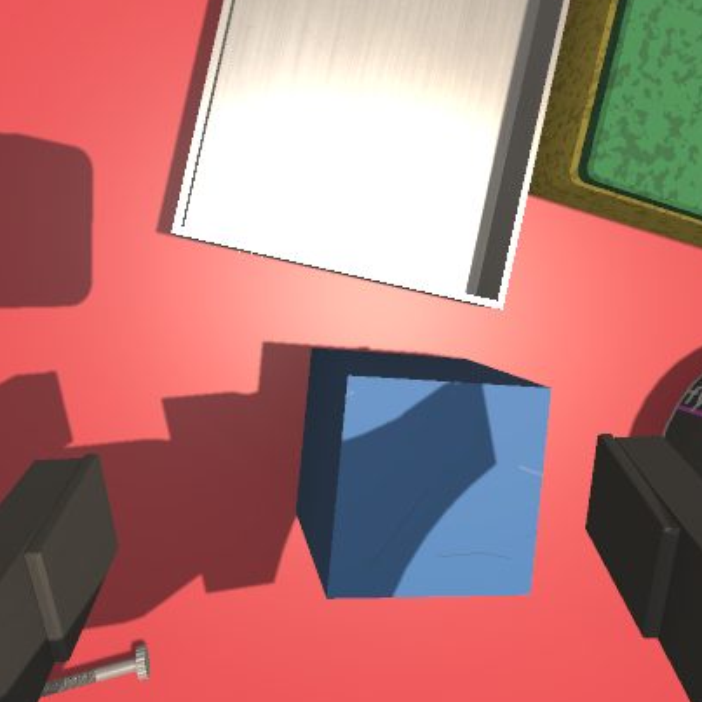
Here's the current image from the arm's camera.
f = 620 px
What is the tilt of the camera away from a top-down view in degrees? 15
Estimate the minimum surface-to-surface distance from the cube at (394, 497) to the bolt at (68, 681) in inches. 1.9
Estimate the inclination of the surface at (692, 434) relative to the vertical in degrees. 0
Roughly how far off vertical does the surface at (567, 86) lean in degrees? 0
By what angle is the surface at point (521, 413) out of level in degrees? 0
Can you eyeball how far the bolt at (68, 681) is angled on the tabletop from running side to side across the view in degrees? 9
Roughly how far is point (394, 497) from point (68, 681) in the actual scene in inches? 3.7
